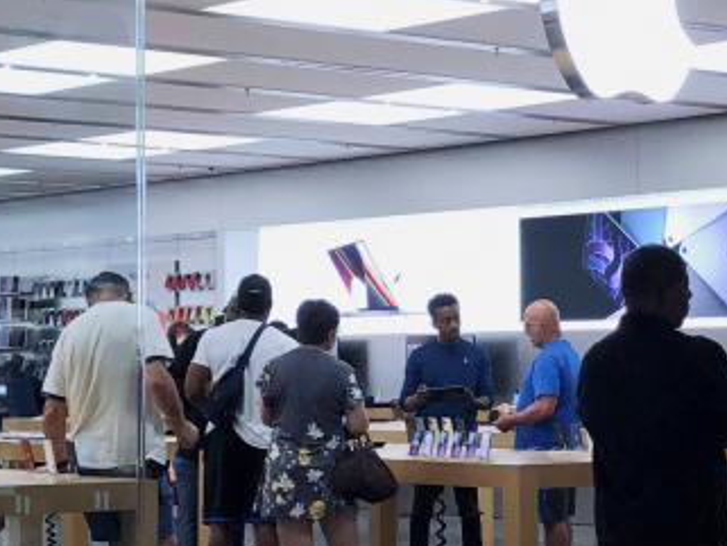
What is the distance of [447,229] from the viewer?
1734 cm

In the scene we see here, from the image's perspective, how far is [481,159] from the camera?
16.6 meters

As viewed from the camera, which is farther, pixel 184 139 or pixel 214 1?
pixel 184 139

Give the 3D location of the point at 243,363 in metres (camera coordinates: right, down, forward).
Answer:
(-0.54, 0.41, 9.51)

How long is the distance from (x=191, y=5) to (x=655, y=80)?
3.87 metres

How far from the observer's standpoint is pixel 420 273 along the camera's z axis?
17591 millimetres

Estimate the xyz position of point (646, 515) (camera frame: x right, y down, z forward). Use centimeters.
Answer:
(73, 63, 538)

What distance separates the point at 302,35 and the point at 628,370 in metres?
5.92

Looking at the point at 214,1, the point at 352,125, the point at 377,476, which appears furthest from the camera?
the point at 352,125

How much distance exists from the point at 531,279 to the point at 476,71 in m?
4.12

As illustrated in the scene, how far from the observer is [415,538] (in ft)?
34.5

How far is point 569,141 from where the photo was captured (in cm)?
1584

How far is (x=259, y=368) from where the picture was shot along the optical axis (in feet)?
31.2

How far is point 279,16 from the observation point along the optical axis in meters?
10.5

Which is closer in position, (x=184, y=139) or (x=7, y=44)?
(x=7, y=44)

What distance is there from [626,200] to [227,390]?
21.6ft

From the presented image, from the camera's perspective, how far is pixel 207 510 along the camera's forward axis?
32.1ft

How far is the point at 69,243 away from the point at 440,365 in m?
5.41

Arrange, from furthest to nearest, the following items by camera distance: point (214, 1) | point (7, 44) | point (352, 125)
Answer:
1. point (352, 125)
2. point (214, 1)
3. point (7, 44)

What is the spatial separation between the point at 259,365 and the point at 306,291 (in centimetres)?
918

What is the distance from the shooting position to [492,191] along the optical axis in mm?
16488

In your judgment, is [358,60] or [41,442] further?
[358,60]

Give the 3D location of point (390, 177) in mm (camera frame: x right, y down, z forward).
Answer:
(227, -795, 17450)
